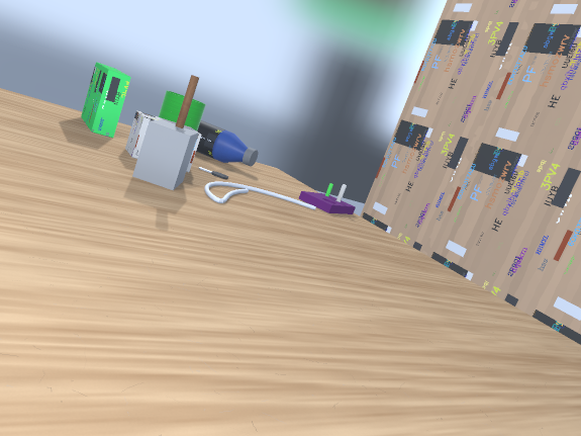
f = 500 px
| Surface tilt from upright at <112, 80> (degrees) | 1 |
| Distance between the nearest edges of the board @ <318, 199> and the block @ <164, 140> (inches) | 9 |
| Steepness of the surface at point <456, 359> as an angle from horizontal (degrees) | 0 |
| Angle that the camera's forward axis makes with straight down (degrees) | 79 |
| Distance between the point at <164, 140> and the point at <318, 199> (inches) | 12 |
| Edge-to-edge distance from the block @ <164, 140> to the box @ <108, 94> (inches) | 6 |
